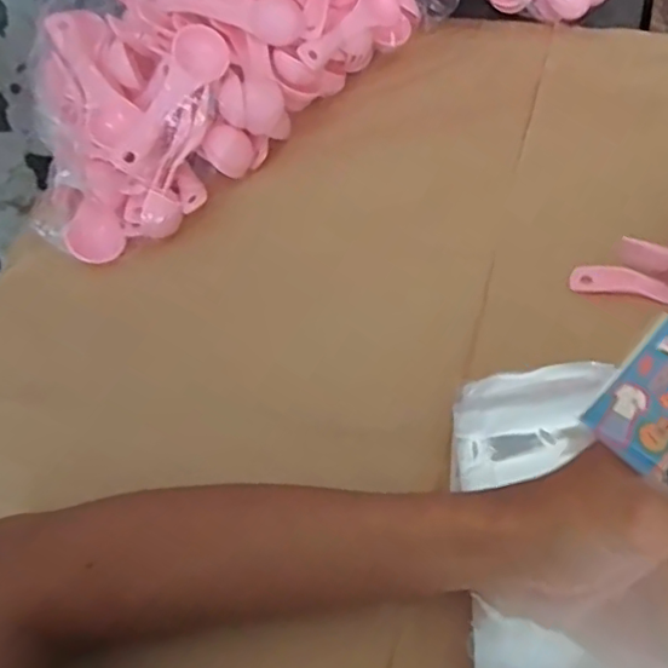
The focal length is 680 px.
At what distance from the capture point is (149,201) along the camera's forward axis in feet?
1.617

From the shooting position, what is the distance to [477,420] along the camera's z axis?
1.132ft

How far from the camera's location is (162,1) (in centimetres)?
50.6

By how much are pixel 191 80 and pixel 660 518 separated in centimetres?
41.0

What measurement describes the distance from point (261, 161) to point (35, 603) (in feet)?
1.063

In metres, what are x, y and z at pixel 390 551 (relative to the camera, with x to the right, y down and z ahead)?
(0.027, 0.093, 0.298)

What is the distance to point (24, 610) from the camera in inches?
12.72

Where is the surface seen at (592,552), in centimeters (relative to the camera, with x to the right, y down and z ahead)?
(10.1, 8.5, 25.3)

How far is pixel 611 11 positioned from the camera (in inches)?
21.79

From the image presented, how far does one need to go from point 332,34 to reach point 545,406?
33.1cm

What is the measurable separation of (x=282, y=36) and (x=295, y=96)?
4.3 cm

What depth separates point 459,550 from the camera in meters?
0.284

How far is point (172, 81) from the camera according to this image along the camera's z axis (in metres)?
0.485

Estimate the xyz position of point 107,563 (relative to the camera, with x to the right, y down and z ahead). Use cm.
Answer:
(-9.4, 10.0, 33.1)

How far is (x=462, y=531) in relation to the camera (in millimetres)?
282

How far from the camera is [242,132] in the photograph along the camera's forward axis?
1.668 ft
